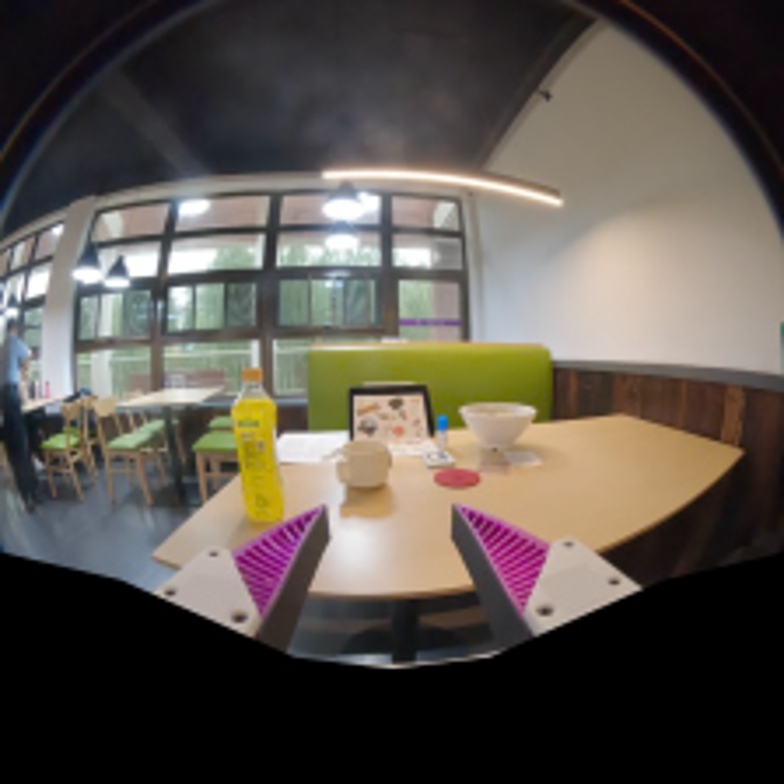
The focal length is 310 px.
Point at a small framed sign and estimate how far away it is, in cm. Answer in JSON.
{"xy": [393, 411], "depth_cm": 92.5}
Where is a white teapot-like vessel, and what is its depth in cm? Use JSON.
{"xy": [365, 460], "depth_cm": 51.1}
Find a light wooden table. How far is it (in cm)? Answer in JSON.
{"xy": [561, 481], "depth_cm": 50.2}
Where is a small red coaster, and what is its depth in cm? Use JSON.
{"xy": [456, 474], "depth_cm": 58.3}
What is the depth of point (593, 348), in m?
1.485
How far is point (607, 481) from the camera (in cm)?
46.3
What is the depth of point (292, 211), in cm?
300.8
